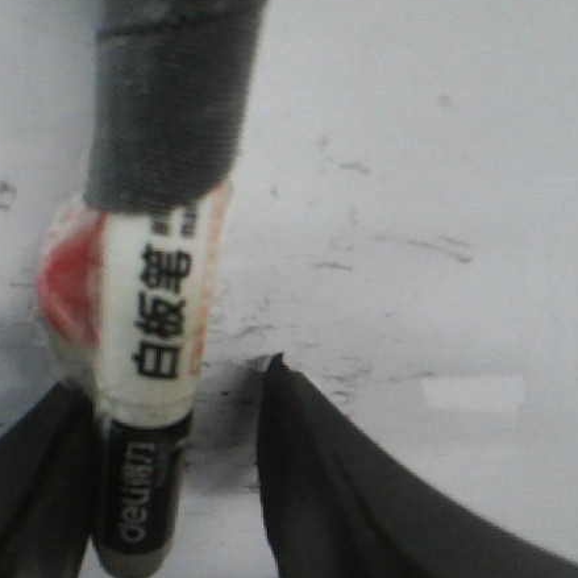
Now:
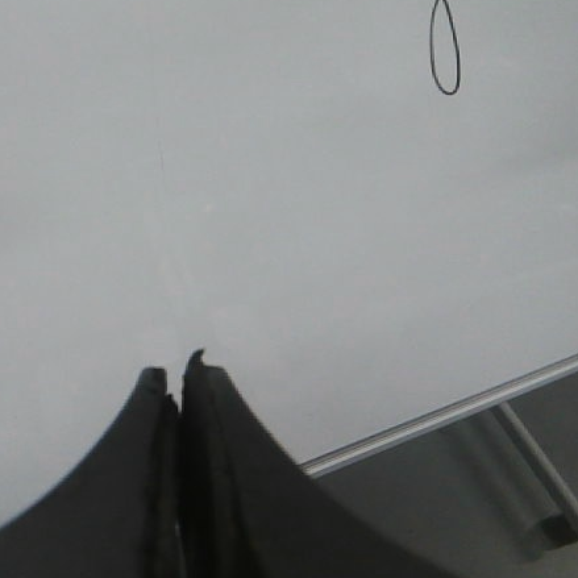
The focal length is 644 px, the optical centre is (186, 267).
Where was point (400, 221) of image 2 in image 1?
out of view
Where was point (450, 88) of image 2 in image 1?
out of view
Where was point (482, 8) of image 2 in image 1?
out of view
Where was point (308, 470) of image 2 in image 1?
out of view
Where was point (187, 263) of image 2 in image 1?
out of view
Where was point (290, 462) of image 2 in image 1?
on the gripper
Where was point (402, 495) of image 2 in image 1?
out of view
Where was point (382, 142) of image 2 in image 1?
out of view
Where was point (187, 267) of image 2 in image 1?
out of view
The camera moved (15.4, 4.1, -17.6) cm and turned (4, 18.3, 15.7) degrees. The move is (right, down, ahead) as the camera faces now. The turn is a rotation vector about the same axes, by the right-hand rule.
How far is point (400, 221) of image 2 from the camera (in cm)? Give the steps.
In image 1: out of view, so can't triangulate
Depth by eye ≈ 42.3 cm
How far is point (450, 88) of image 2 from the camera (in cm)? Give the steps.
In image 1: out of view, so can't triangulate
Depth by eye ≈ 39.9 cm
